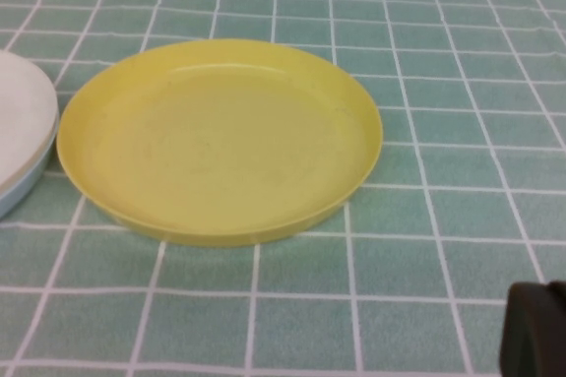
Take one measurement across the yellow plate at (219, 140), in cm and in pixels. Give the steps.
True size ≈ 19.4 cm
Opposite edges: (57, 143), (381, 143)
Size in the image = 381 - 57 = 324 px
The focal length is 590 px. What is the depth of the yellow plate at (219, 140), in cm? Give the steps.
Depth = focal length * true size / size in the image = 590 * 19.4 / 324 = 35.3 cm
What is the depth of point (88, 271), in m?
0.304
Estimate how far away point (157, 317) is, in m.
0.287
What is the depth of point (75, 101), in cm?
38.2
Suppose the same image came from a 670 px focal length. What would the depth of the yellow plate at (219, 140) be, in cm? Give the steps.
Depth = focal length * true size / size in the image = 670 * 19.4 / 324 = 40.1 cm
